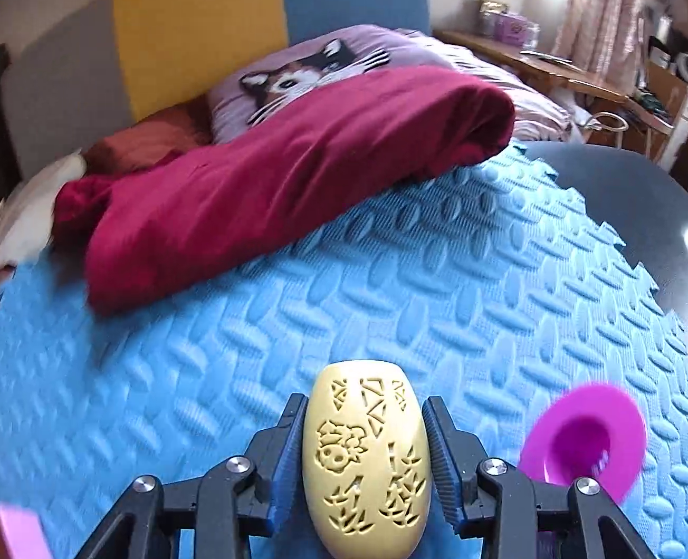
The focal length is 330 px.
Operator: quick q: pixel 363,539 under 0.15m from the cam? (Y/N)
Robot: Y.
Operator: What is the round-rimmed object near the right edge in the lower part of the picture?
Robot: A bright pink cup-like object
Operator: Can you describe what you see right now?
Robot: My gripper is holding a pale yellow, oval object with carved patterns over a blue textured foam mat, with a folded dark red cloth, a cat-print pillow and a pink cup-like object nearby.
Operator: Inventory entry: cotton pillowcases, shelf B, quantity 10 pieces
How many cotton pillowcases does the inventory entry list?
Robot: The entry lists 10 pieces.
